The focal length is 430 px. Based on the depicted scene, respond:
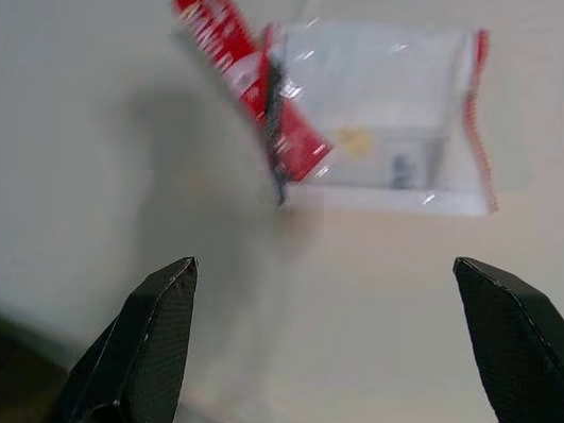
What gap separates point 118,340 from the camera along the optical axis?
0.244 feet

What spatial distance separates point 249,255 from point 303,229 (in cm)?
3.3

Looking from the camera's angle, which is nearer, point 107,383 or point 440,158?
point 107,383

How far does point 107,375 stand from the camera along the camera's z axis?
0.068 m

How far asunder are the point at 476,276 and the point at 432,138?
5.40 inches

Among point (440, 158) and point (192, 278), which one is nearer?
point (192, 278)

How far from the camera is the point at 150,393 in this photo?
0.074 metres

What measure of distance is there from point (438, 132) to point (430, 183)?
0.028m

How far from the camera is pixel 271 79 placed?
0.736ft

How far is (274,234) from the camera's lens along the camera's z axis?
23.9 centimetres

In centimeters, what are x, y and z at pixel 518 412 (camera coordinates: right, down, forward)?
(4.4, 3.7, 7.8)

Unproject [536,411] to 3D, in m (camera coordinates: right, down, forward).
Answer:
(0.044, 0.034, 0.072)

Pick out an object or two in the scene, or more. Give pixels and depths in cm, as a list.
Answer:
- wrapper (360, 125): 22.4 cm

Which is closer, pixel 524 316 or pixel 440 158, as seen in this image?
pixel 524 316

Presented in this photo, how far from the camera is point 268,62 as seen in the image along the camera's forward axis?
22.5 centimetres

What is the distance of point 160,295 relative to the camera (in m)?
0.085

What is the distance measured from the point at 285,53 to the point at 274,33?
1.3cm

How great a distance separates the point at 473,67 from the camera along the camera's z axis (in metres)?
0.224
